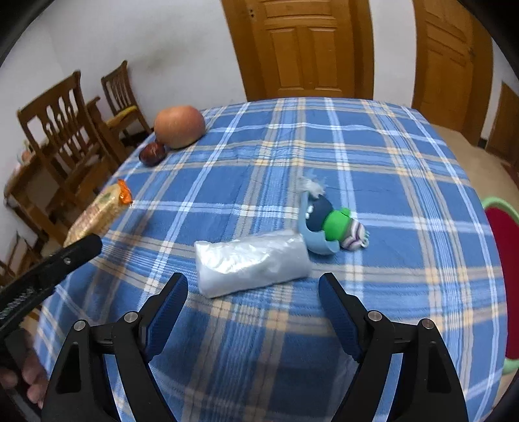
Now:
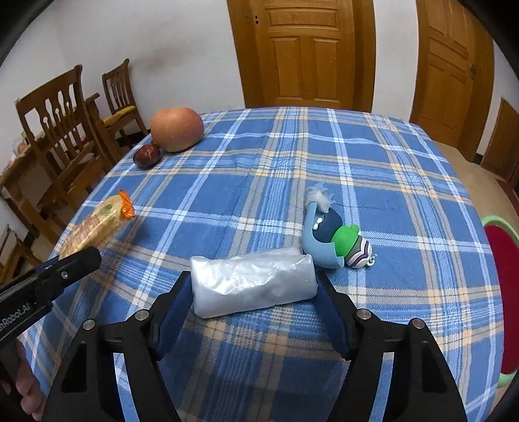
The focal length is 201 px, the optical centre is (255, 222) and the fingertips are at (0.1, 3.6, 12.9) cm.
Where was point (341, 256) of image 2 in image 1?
[334, 240]
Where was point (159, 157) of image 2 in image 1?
[163, 154]
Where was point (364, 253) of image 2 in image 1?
[355, 237]
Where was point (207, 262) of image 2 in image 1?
[209, 245]
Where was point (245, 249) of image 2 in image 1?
[247, 233]
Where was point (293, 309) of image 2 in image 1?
[292, 287]
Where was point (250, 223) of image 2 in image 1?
[252, 210]
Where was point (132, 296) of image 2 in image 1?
[143, 284]
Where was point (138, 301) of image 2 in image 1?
[150, 288]
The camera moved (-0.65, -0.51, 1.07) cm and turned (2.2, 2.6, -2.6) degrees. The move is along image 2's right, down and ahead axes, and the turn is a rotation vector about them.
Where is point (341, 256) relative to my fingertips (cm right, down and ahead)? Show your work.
Match in image 1: (334, 240)
Lens distortion: small
Without the rotation = (334, 240) rotated by (-2.2, -2.6, 2.6) degrees = (323, 251)
Disparity in x = 323 - 341 = -18 px
Pixels from centre = 323 - 255 = 68 px
Depth = (focal length * move right - pixels from centre * move ahead) / disparity = (201 * (-0.65) - 68 * 1.07) / (-18) = (-130.65 - 72.76) / (-18) = -203.41 / (-18) = 11.3 cm
Right of the camera ≈ 5.2 cm
Down from the camera ≈ 2.1 cm
From the fingertips = (right, down, depth) - fingertips = (5.2, 2.1, 11.3) - (0.1, 3.6, 12.9) = (5.1, -1.5, -1.6) cm
Would closing now pinch that exact spot? no
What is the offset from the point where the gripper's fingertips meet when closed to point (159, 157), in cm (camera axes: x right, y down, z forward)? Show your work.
Match in image 1: (163, 154)
Lens distortion: too large to triangulate
Depth ≈ 24.5 cm
Right of the camera ≈ -13.3 cm
Down from the camera ≈ -9.0 cm
From the fingertips = (right, down, depth) - fingertips = (-13.3, -9.0, 24.5) - (0.1, 3.6, 12.9) = (-13.4, -12.6, 11.6) cm
Would closing now pinch that exact spot? no
